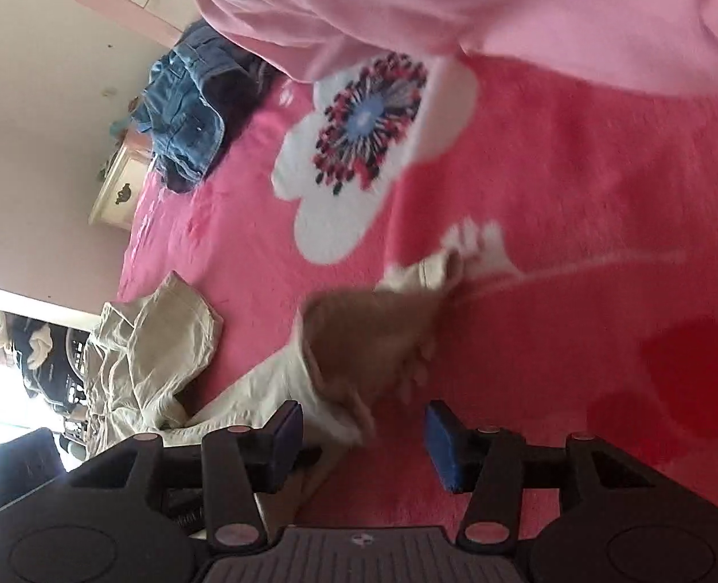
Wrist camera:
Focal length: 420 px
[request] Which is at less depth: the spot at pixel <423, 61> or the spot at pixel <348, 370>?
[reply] The spot at pixel <348, 370>.
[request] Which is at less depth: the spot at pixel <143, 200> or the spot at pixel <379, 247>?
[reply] The spot at pixel <379, 247>.
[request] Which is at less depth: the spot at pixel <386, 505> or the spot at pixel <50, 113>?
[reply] The spot at pixel <386, 505>.
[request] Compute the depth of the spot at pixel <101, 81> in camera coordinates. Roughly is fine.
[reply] 133 cm.
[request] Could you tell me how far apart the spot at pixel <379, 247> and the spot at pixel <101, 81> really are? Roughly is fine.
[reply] 170 cm.
